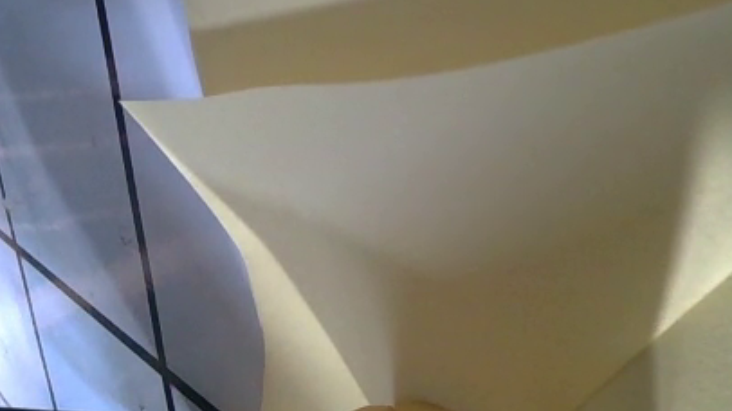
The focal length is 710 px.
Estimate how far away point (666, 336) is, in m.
0.06
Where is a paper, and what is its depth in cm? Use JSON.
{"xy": [464, 240], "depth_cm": 7.7}
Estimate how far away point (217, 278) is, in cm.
12.5
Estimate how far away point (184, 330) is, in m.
0.14
